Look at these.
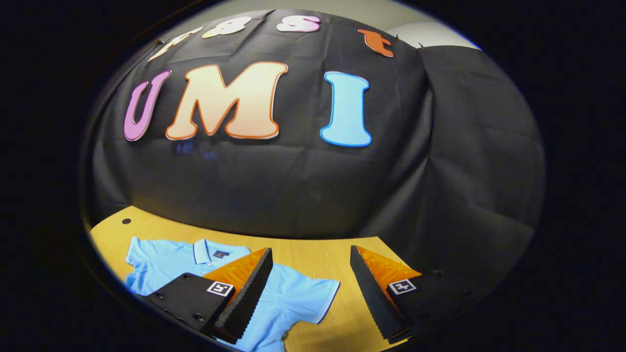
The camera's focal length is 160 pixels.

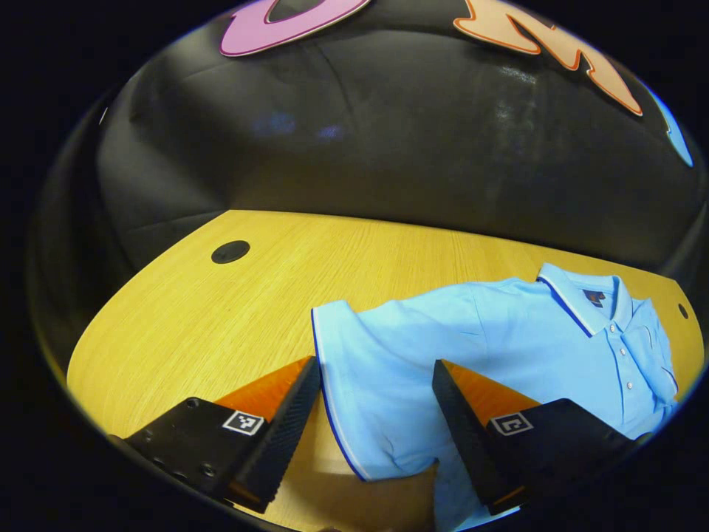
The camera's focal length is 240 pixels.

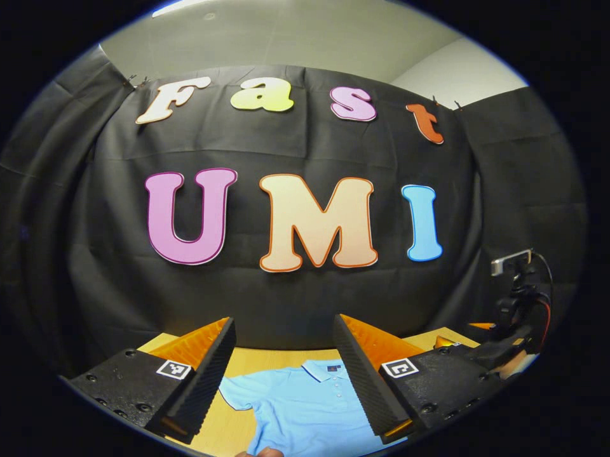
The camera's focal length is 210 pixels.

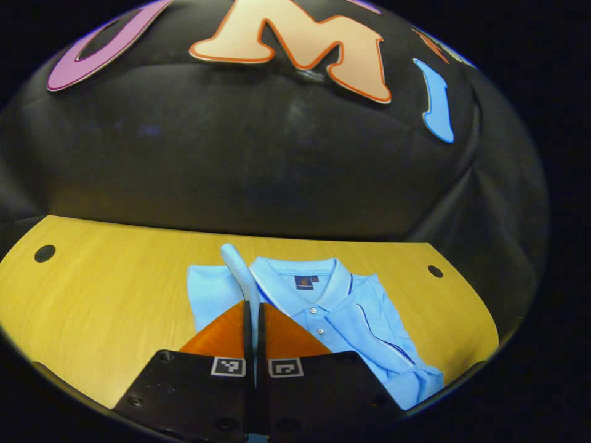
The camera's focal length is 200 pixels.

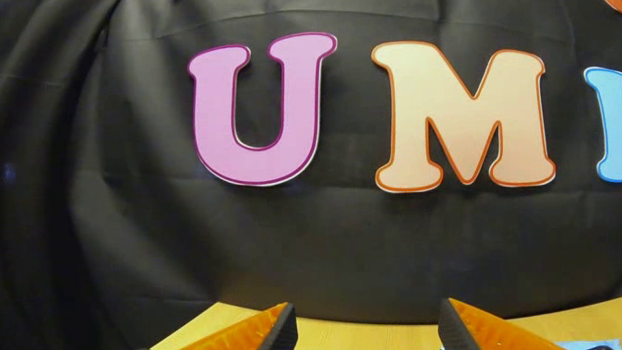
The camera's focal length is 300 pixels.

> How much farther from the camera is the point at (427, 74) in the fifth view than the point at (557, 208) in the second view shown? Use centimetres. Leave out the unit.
23.2
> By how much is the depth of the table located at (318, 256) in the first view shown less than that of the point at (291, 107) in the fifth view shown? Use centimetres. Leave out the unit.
11.2
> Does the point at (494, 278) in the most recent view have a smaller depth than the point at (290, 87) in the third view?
Yes
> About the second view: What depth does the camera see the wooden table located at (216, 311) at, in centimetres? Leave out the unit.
17.3
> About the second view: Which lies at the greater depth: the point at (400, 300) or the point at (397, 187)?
point at (397, 187)
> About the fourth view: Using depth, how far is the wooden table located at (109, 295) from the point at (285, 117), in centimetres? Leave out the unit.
34.0
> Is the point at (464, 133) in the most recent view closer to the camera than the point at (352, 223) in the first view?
Yes
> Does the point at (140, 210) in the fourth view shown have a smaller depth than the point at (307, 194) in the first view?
Yes
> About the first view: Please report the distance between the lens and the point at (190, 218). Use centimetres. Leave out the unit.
37.9
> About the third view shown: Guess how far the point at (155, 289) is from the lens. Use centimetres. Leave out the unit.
46.1
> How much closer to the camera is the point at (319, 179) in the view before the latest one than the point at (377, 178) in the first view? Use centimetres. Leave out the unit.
20.0
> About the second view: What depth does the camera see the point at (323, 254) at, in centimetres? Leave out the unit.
23.6
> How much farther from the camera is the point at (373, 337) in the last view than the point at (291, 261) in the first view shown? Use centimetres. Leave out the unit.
9.7
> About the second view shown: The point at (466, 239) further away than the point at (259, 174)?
No
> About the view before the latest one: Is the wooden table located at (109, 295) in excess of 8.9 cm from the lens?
Yes
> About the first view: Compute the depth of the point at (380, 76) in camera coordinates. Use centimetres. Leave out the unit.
45.8
